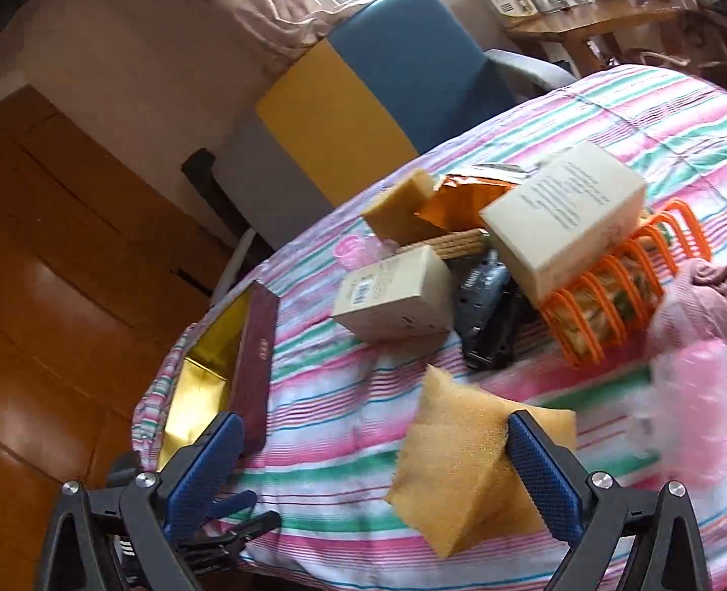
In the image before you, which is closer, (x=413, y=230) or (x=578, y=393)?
(x=578, y=393)

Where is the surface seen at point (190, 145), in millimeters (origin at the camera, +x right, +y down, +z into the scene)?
(-852, -757, 1242)

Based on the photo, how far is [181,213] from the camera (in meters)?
1.54

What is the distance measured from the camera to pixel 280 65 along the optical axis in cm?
91.5

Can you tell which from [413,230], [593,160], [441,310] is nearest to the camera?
[593,160]

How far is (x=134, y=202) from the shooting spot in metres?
1.29

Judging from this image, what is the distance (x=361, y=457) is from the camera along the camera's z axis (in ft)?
0.68

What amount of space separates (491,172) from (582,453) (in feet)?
0.72

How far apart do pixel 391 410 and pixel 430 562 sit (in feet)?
0.38

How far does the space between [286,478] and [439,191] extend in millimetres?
284

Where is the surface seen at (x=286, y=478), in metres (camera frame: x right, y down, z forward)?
(-0.072, 0.165, 0.243)

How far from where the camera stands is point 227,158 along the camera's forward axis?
3.604ft

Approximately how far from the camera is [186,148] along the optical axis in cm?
125.5

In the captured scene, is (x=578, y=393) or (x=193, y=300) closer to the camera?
(x=578, y=393)

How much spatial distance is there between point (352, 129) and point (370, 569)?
105.7cm

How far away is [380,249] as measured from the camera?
0.963 ft

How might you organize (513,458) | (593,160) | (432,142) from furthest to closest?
(432,142), (593,160), (513,458)

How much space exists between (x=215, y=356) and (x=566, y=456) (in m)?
0.61

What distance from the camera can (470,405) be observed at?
119 mm

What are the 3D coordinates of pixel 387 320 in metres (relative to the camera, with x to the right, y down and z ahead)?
(0.018, 0.019, 0.242)

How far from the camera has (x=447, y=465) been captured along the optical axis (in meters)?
0.11

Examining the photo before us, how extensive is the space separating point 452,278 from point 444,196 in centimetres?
6.8

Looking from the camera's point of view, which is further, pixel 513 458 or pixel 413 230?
pixel 413 230
